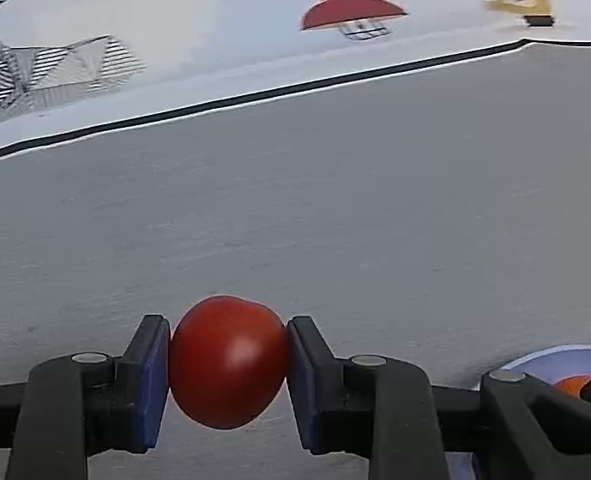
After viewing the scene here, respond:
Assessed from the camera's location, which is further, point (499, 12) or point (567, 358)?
point (499, 12)

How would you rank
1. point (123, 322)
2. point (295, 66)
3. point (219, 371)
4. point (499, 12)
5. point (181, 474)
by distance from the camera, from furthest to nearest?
point (499, 12) → point (295, 66) → point (123, 322) → point (181, 474) → point (219, 371)

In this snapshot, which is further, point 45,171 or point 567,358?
point 45,171

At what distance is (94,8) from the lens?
0.38 meters

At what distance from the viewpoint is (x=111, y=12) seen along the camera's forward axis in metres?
0.38

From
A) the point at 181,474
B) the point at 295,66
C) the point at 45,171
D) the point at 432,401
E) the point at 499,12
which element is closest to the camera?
the point at 432,401

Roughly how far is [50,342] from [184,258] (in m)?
0.08

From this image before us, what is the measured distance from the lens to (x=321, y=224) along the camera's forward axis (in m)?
0.33

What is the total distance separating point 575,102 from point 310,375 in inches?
14.86

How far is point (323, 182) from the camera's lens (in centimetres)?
34.0

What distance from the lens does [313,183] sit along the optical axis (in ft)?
1.11

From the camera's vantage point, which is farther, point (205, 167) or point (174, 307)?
point (205, 167)

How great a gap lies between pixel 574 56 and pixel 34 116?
38.5 centimetres

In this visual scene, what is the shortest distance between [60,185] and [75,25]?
12.8cm

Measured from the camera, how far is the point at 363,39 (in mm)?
409

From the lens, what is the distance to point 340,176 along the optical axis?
1.131ft

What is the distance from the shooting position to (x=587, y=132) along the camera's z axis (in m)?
0.40

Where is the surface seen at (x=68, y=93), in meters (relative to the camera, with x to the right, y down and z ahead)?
(-0.131, -0.083, 0.344)

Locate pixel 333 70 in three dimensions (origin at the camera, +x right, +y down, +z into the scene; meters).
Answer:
(0.024, -0.105, 0.388)

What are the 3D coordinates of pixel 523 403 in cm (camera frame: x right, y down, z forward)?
(3.6, 2.6, 9.3)

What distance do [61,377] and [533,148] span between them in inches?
13.84

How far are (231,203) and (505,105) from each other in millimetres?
198

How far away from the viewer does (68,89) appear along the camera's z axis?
345 mm
